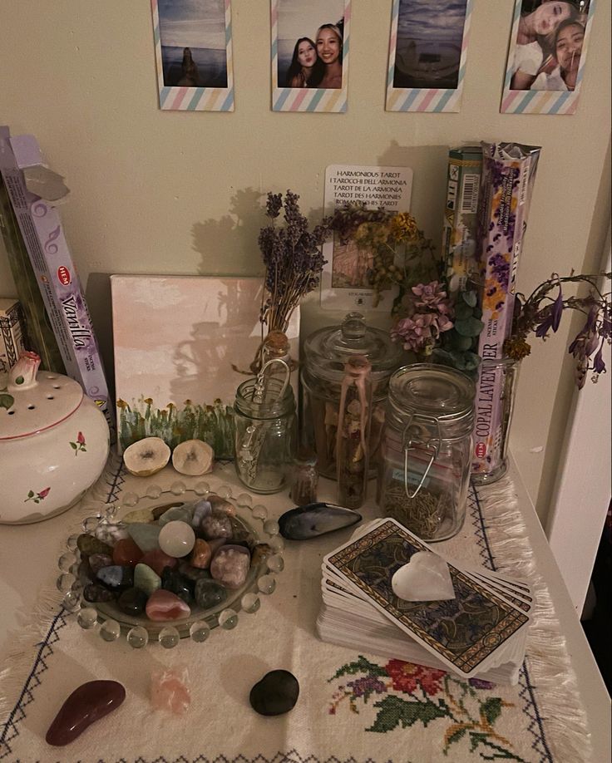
| length estimate for the glass vase at (493, 419) | 9 cm. |
| approx. length of the glass jar with lid at (426, 450) | 12 cm. |
| the glass vase at (493, 419) depth from viewpoint | 77 cm. |
| width across the glass jar with lid at (426, 450) | 6 cm. |
